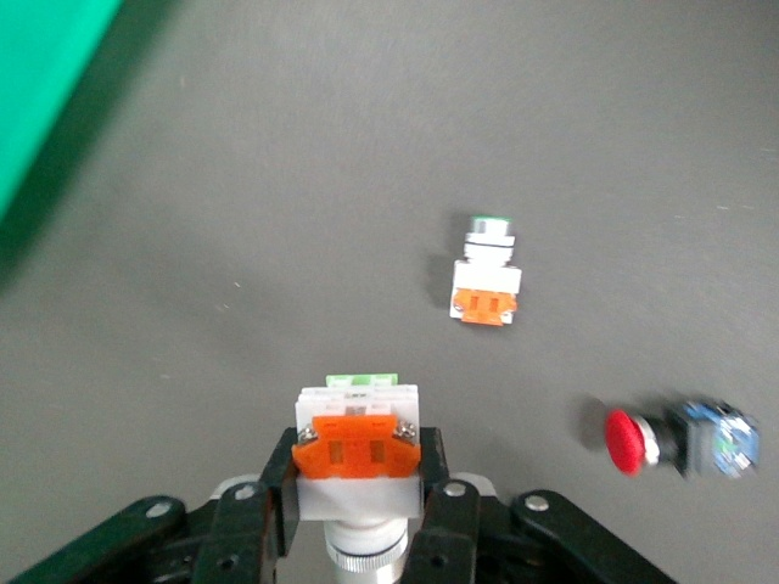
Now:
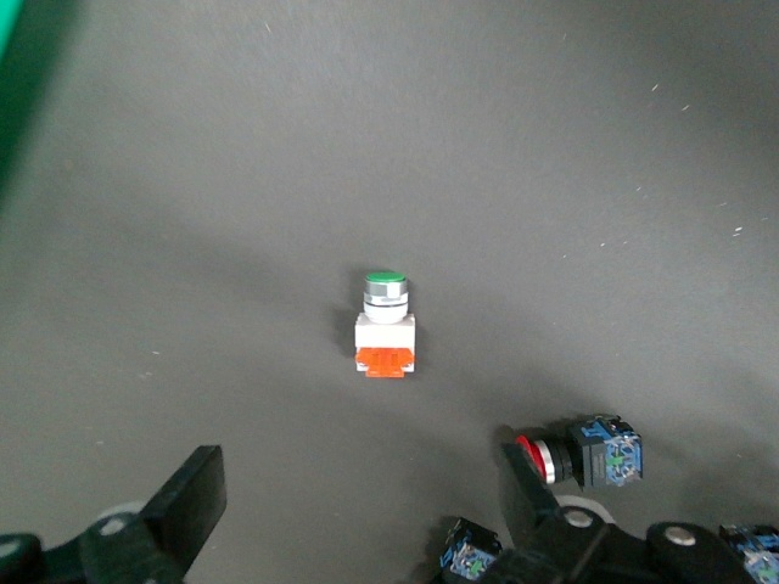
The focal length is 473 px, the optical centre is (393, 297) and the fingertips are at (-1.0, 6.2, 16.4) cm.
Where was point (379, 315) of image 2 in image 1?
[481, 256]
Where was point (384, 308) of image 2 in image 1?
[487, 247]
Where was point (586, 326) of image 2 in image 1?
[697, 295]
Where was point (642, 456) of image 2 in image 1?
[759, 447]
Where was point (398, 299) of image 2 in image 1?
[503, 240]
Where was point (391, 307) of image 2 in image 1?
[495, 247]
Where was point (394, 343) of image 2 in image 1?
[495, 286]
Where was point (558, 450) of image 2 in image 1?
[661, 430]
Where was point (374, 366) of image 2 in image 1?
[471, 311]
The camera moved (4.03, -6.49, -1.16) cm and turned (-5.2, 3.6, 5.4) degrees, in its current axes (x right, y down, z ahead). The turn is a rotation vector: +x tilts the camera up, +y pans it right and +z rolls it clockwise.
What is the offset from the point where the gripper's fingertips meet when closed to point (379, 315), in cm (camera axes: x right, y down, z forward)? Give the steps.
Same point in image 1: (481, 256)
Lens distortion: small
With the camera's turn undone = (481, 256) rotated by (5.2, -3.6, -5.4) degrees = (445, 206)
Disparity in y = 206 - 315 = -109 px
Pixels from centre = 206 - 297 = -91 px
Depth = (focal length * move down - pixels from centre * move ahead) / disparity = (473 * (-6.49) - (-91) * (-1.16)) / (-109) = (-3069.77 - 105.56) / (-109) = -3175.33 / (-109) = 29.1 cm
Right of the camera = (x - centre x) * depth / focal length = (379 - 393) * 29.1 / 473 = -0.9 cm
Down from the camera = (y - centre y) * depth / focal length = (315 - 297) * 29.1 / 473 = 1.1 cm
Offset = (right, down, depth) - fingertips = (-0.9, 1.1, 29.1) - (-1.0, 6.2, 16.4) = (0.1, -5.1, 12.7) cm
Would the fingertips close on that exact spot? no
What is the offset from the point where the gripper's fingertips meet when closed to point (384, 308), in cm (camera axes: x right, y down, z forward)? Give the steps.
Same point in image 1: (487, 247)
Lens distortion: small
With the camera's turn undone = (487, 247) rotated by (5.2, -3.6, -5.4) degrees = (450, 197)
Disparity in y = 197 - 308 = -111 px
Pixels from centre = 197 - 297 = -100 px
Depth = (focal length * move down - pixels from centre * move ahead) / disparity = (473 * (-6.49) - (-100) * (-1.16)) / (-111) = (-3069.77 - 116) / (-111) = -3185.77 / (-111) = 28.7 cm
Right of the camera = (x - centre x) * depth / focal length = (384 - 393) * 28.7 / 473 = -0.5 cm
Down from the camera = (y - centre y) * depth / focal length = (308 - 297) * 28.7 / 473 = 0.7 cm
Offset = (right, down, depth) - fingertips = (-0.5, 0.7, 28.7) - (-1.0, 6.2, 16.4) = (0.5, -5.5, 12.3) cm
Would the fingertips close on that exact spot? no
